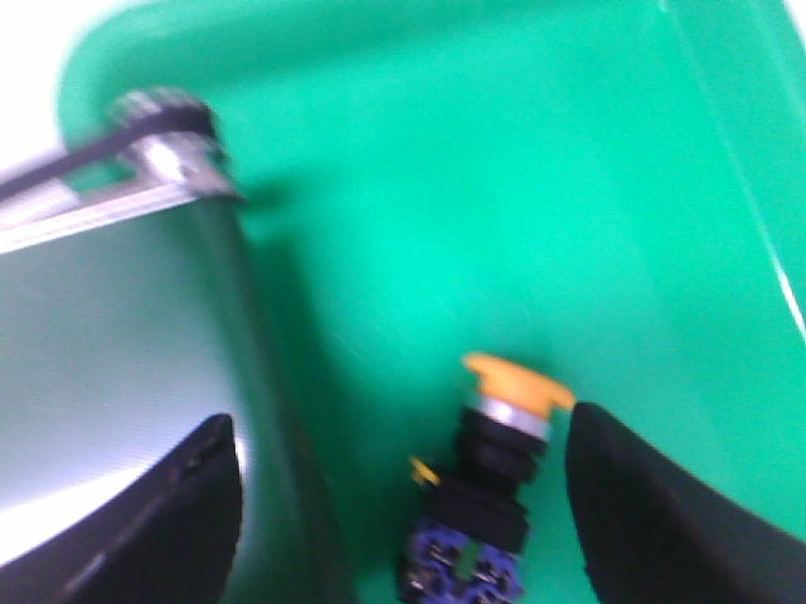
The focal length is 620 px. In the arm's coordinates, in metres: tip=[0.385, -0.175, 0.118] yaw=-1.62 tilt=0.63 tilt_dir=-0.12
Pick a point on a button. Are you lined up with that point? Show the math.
Button: at (494, 478)
Spot straight below the gripper: (397, 457)
Gap right in the picture ≈ 0.028 m
Gap up in the picture ≈ -0.007 m
Picture right, in the arm's axes = (cos(yaw), sin(yaw)) = (cos(-1.62), sin(-1.62)) = (-0.049, -0.999)
Picture up, in the arm's axes = (-sin(yaw), cos(yaw)) = (0.999, -0.049)
Move = gap right × picture right + gap up × picture up = 0.028 × (-0.049, -0.999) + (-0.007) × (0.999, -0.049) = (-0.008, -0.028) m
Target = tip + move = (0.385, -0.175) + (-0.008, -0.028) = (0.377, -0.203) m
Distance to move = √((-0.008)² + (-0.028)²) = 0.029 m
Lined up (within 0.02 m)? 0.029 ≥ 0.02, so no
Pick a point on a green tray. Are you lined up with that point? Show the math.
Green tray: at (504, 189)
Spot straight below the gripper: (397, 457)
Gap right in the picture ≈ 0.043 m
Gap up in the picture ≈ 0.100 m
Picture right, in the arm's axes = (cos(yaw), sin(yaw)) = (cos(-1.62), sin(-1.62)) = (-0.049, -0.999)
Picture up, in the arm's axes = (-sin(yaw), cos(yaw)) = (0.999, -0.049)
Move = gap right × picture right + gap up × picture up = 0.043 × (-0.049, -0.999) + 0.100 × (0.999, -0.049) = (0.098, -0.048) m
Target = tip + move = (0.385, -0.175) + (0.098, -0.048) = (0.483, -0.223) m
Distance to move = √(0.098² + (-0.048)²) = 0.109 m
Lined up (within 0.02 m)? 0.109 ≥ 0.02, so no
